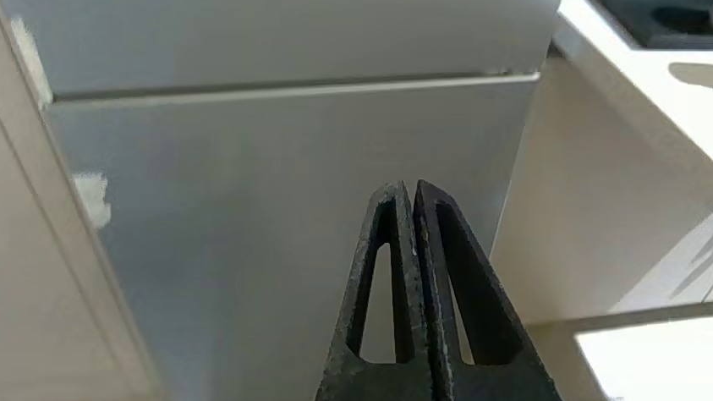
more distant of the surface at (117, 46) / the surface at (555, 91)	the surface at (555, 91)
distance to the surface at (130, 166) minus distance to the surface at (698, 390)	-22.1 inches
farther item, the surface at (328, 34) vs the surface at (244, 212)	the surface at (244, 212)
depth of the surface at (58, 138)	25.5 inches
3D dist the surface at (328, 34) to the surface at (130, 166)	11.8 inches
